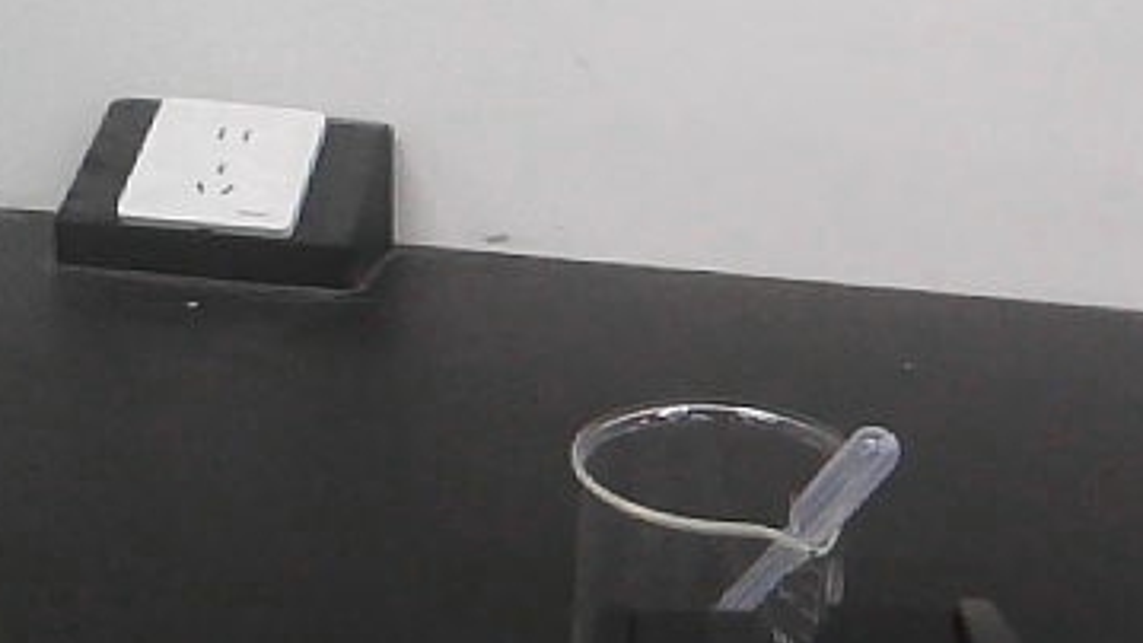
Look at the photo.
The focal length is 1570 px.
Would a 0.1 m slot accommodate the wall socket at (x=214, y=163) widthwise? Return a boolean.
True
